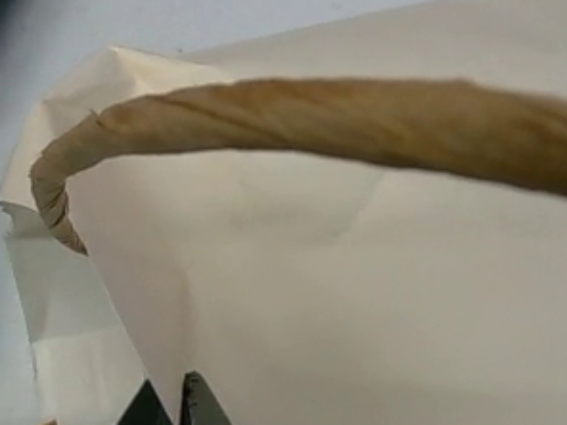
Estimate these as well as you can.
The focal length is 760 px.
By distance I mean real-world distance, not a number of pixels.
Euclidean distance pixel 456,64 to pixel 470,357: 15.0 centimeters
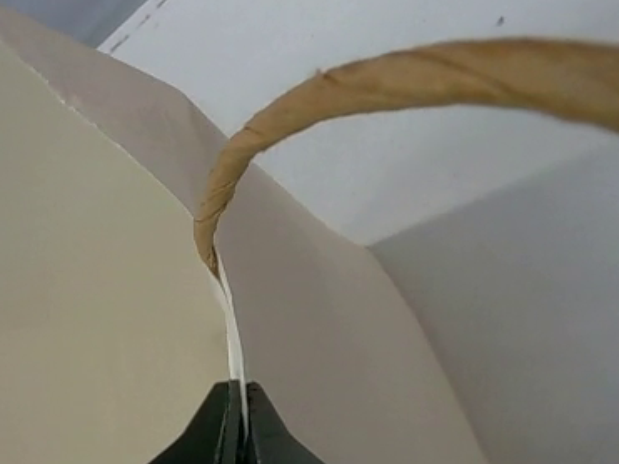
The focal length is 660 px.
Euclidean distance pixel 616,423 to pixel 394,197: 17.4 centimeters
